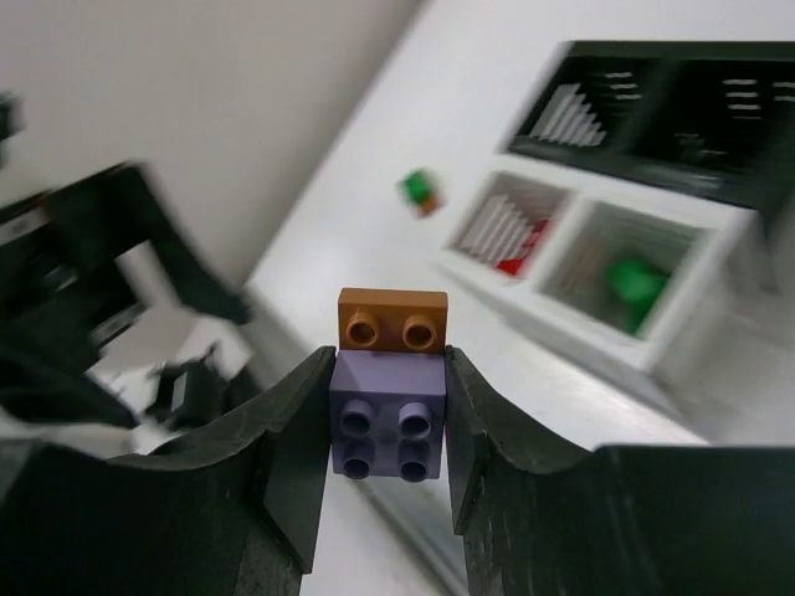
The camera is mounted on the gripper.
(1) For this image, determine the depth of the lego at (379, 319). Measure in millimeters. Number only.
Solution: 139
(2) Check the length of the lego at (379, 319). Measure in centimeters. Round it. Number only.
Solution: 3
